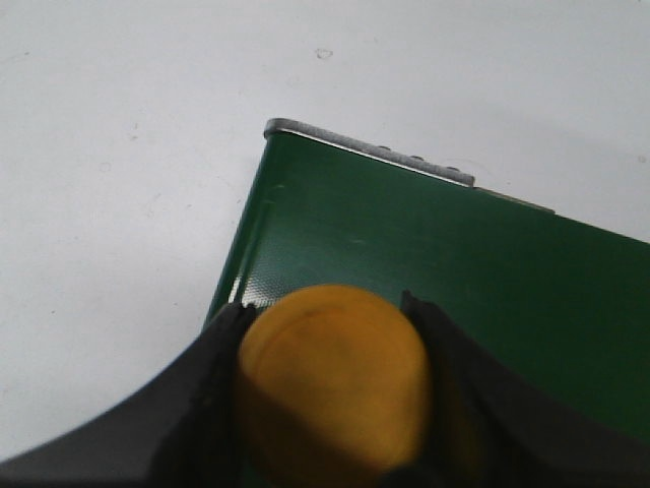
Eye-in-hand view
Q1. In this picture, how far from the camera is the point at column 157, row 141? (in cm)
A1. 25cm

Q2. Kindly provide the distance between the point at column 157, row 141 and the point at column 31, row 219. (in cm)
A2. 7cm

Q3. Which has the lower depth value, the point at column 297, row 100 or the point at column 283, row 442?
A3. The point at column 283, row 442

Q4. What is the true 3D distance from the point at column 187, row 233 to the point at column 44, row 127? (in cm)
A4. 9cm

